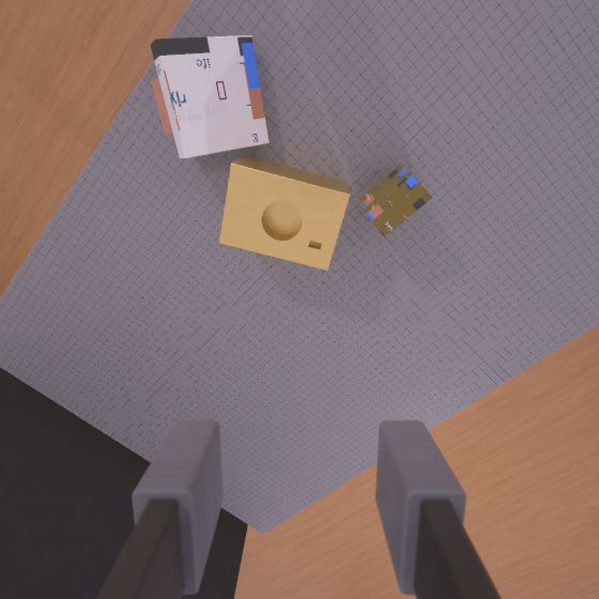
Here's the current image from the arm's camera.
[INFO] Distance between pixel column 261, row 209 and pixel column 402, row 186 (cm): 12.2
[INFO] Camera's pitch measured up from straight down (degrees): 26
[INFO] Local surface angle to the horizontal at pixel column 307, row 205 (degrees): 0
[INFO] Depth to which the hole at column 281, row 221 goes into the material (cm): 2.0
